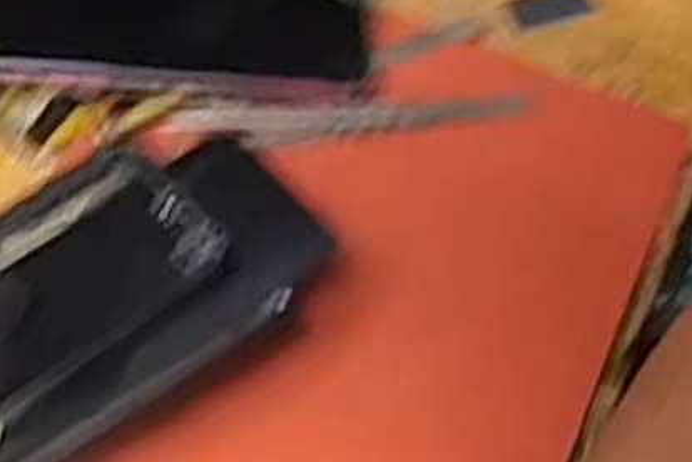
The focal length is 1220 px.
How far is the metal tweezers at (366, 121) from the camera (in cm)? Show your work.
Opposite edges: (164, 126), (517, 114)
Actual size across the view ~ 13.1 cm
Size in the image = sqrt((517 - 164)**2 + (126 - 114)**2) = 353 px
Depth = focal length * actual size / size in the image = 1220 * 13.1 / 353 = 45.3 cm
